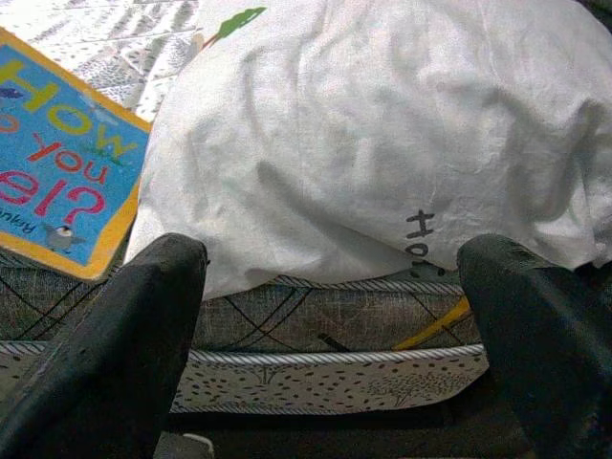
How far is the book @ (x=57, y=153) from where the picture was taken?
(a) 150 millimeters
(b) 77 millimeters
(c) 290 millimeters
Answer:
c
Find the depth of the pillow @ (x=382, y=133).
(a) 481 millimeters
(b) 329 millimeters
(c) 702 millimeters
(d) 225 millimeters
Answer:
d
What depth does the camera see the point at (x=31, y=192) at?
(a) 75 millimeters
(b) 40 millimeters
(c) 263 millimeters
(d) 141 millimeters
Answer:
c
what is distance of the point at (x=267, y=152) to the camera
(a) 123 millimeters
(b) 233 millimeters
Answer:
b
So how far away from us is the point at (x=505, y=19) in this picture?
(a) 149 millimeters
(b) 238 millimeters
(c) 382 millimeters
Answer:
b
